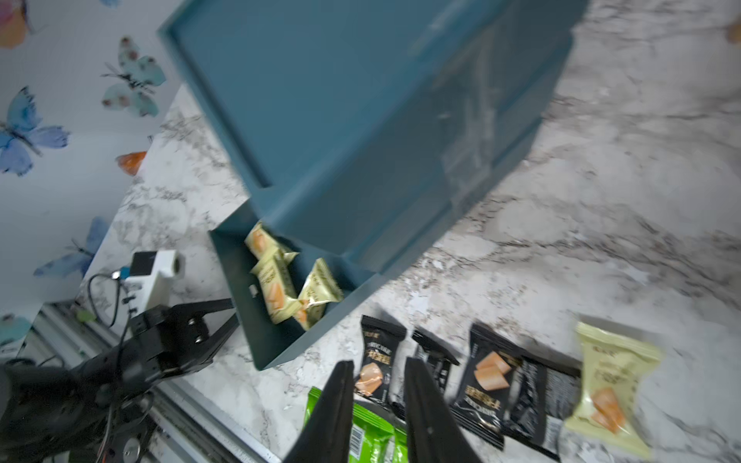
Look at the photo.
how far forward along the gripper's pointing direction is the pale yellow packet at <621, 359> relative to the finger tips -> About 87 millimeters.
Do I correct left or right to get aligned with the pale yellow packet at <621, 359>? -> Right.
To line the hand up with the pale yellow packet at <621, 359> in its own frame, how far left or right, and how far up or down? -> Right by 206 millimeters, then down by 98 millimeters.
